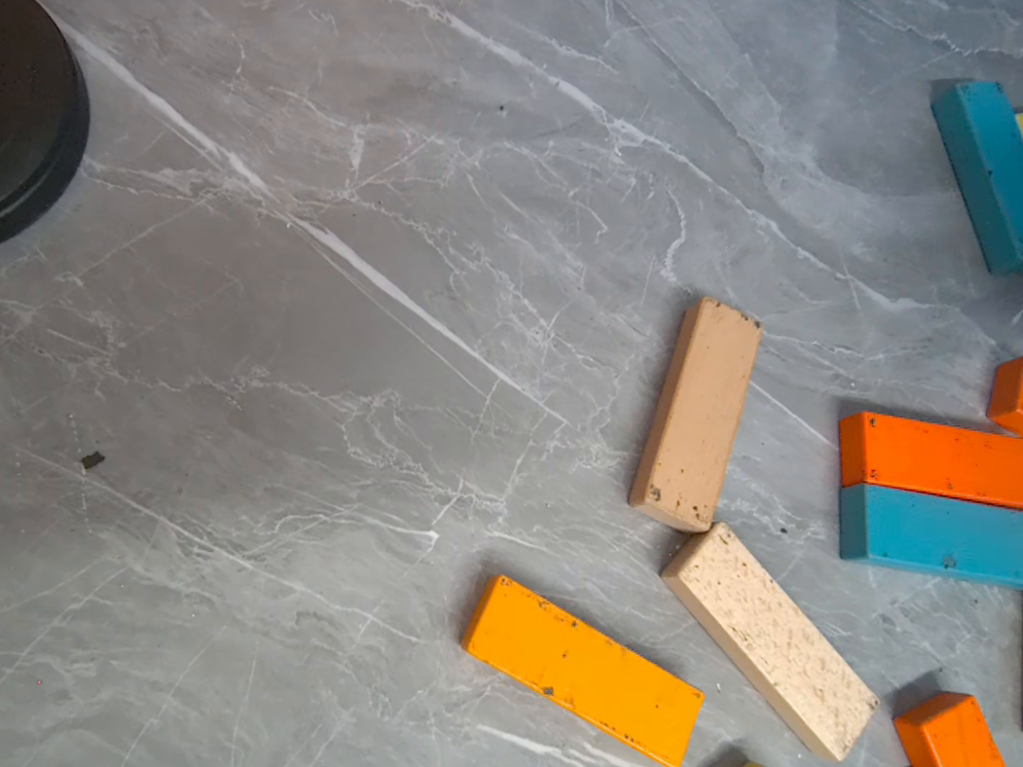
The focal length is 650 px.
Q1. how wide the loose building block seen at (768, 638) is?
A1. 3.2 cm

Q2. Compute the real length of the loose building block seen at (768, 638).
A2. 9.2 cm

